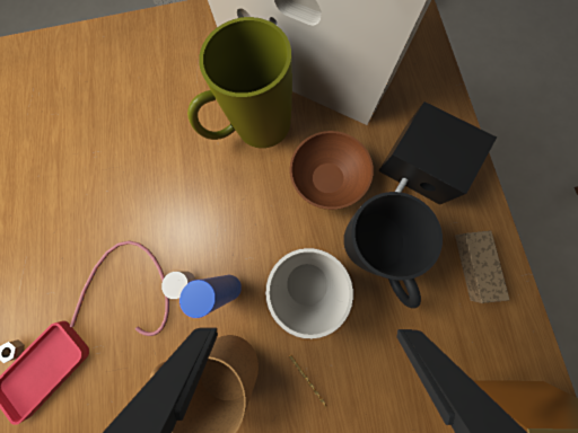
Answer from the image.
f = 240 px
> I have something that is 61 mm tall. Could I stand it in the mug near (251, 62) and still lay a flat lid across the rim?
Yes
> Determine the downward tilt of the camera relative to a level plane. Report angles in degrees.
About 79°
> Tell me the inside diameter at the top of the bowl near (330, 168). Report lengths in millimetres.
About 89 mm
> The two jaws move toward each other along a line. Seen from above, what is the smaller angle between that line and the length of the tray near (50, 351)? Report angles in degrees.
About 48°
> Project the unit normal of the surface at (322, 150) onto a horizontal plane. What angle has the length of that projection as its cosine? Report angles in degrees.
About 46°
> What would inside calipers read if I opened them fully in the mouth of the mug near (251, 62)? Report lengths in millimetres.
About 78 mm
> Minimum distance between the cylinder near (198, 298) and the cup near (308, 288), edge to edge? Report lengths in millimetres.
About 41 mm
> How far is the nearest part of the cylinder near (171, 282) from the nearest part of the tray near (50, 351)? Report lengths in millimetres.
About 117 mm
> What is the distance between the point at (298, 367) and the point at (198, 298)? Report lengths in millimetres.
About 145 mm
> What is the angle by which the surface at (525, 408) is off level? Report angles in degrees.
About 90°
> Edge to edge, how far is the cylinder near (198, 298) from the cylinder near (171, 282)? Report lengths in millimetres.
About 25 mm
